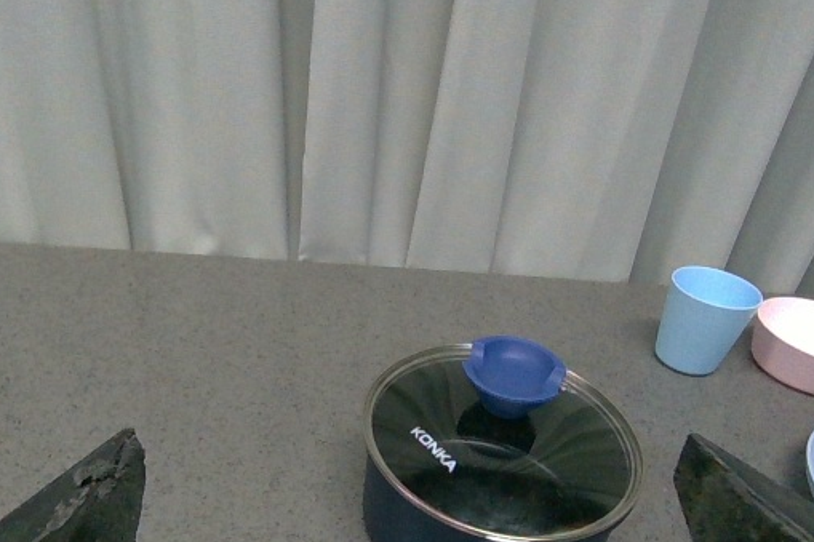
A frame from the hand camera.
### how should u move the fingers to reach the pot near <494, 510> (side, height, depth)
Answer in centimetres.
right 6.7; down 17.7; forward 16.2

